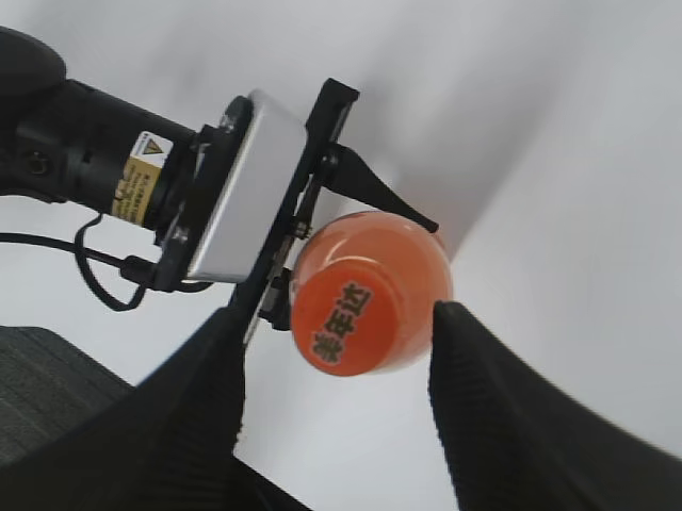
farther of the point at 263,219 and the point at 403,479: The point at 403,479
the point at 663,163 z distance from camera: 0.33 meters
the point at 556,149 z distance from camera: 0.34 meters
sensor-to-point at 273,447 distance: 0.39 meters
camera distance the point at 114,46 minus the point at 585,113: 0.07 meters
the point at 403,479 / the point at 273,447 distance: 0.10 meters
